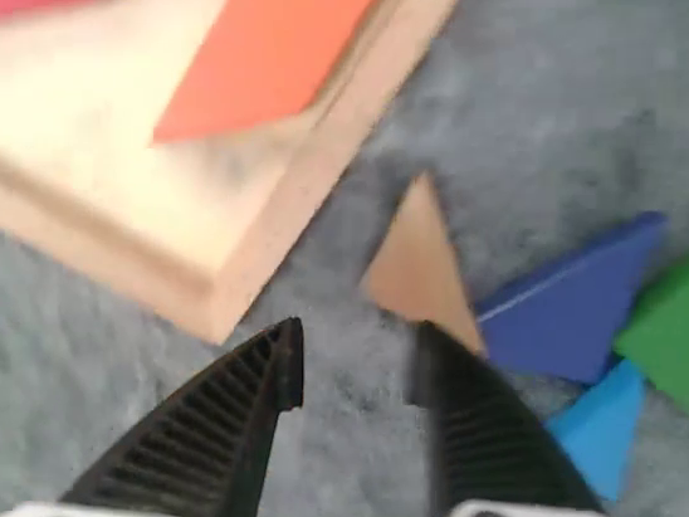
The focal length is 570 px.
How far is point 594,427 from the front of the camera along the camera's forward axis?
157mm

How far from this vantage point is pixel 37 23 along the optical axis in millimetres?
122

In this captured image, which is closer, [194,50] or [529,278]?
[194,50]

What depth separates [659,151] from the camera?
0.14m

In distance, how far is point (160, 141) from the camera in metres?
0.12

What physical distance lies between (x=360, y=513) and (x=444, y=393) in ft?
0.29

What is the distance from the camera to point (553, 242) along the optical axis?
5.94 inches

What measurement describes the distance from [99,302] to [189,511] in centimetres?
8.4

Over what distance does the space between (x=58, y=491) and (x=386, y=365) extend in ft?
0.34

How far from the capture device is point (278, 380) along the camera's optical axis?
0.11 meters

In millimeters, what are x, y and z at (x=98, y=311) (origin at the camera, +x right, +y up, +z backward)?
(-64, -14, -148)

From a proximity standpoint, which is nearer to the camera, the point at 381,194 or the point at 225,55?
the point at 225,55

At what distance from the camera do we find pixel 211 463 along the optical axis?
8.8 cm

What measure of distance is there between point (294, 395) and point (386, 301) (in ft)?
0.13

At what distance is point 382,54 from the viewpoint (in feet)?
0.40

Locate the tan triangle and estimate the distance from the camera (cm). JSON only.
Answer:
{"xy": [418, 269], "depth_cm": 14.1}

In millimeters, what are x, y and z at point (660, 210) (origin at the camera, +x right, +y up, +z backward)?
(81, 12, -149)

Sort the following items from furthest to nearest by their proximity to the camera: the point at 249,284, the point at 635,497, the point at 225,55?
the point at 635,497
the point at 249,284
the point at 225,55
